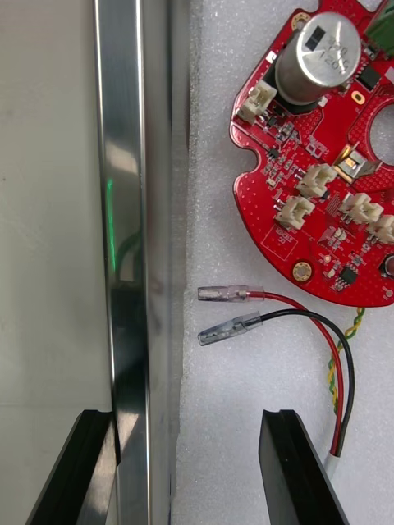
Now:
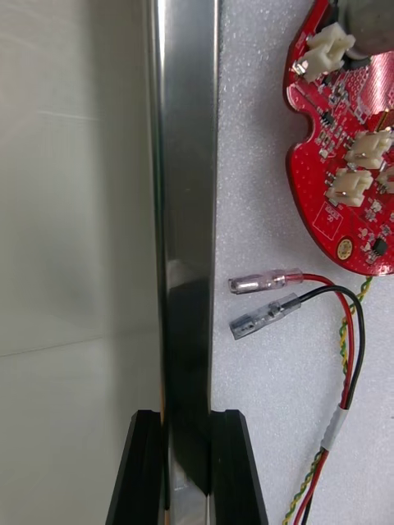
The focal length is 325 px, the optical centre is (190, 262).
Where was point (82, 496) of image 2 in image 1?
out of view
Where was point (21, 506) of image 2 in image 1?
out of view
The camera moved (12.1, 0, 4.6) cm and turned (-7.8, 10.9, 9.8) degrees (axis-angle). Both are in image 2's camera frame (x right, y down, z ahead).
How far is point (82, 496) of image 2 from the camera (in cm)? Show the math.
In image 1: out of view, so can't triangulate
Depth by eye ≈ 13.2 cm
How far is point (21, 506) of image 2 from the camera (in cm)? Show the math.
In image 1: out of view, so can't triangulate
Depth by eye ≈ 12.5 cm
